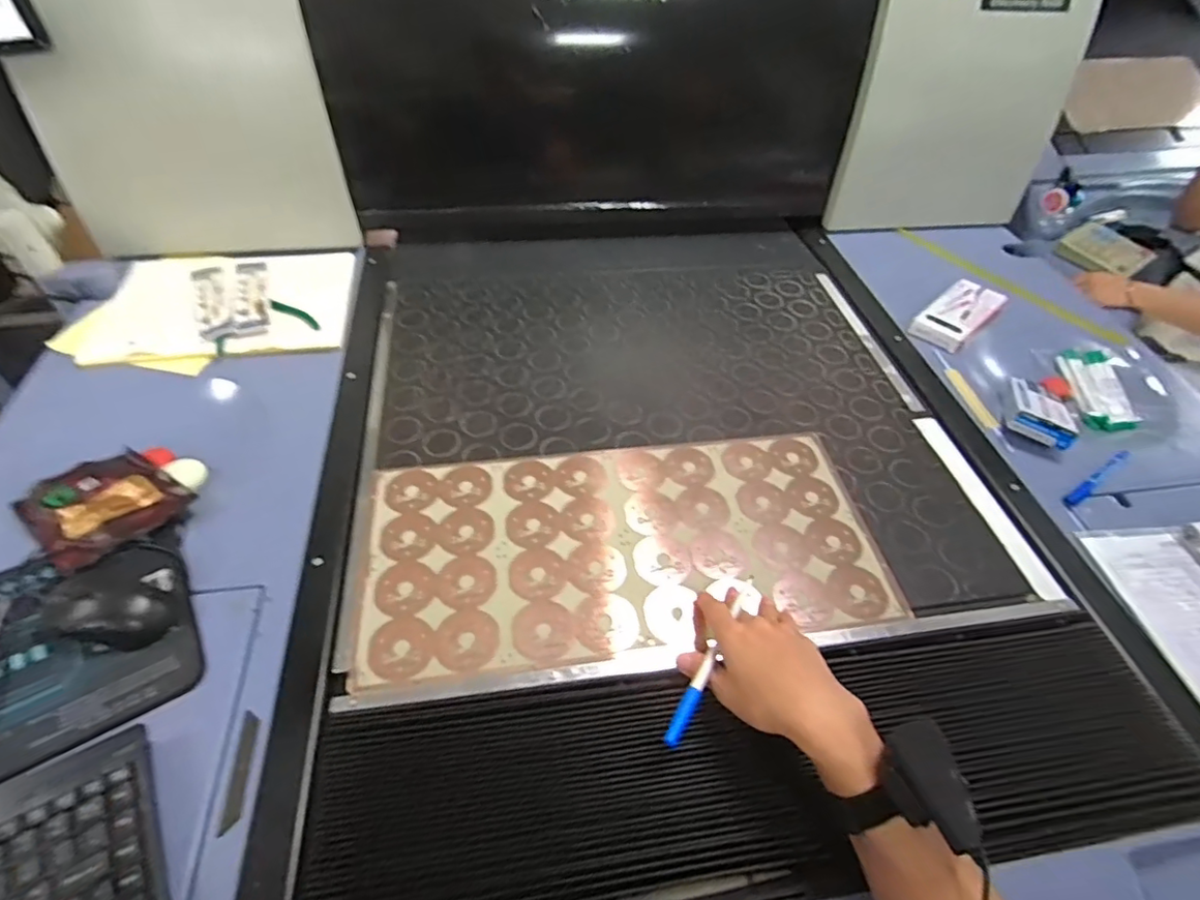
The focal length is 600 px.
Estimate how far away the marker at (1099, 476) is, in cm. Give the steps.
Edges: (1064, 506), (1129, 452)
Physical size across the view: about 10.0 cm
Size in the image = sqrt((1129 - 1064)^2 + (506 - 452)^2) = 85 px
Depth = focal length * physical size / size in the image = 600 * 10.0 / 85 = 70.6 cm
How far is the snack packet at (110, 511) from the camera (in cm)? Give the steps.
Edges: (37, 545), (202, 462)
Physical size across the view: about 19.0 cm
Size in the image = sqrt((202 - 37)^2 + (545 - 462)^2) = 185 px
Depth = focal length * physical size / size in the image = 600 * 19.0 / 185 = 61.6 cm
